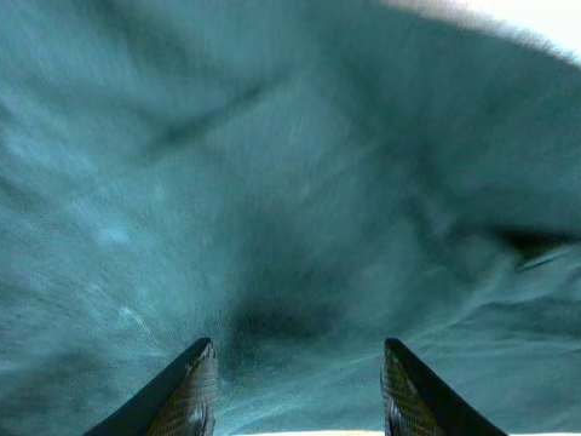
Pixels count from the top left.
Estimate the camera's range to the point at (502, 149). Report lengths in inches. 5.0 in.
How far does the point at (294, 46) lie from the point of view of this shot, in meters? 0.105 m.
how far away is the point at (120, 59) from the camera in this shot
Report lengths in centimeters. 10.1 cm.
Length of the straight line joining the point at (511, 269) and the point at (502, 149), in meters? 0.047 m.
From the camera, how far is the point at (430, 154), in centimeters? 12.5 cm.
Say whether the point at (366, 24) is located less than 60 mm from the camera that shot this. Nope.
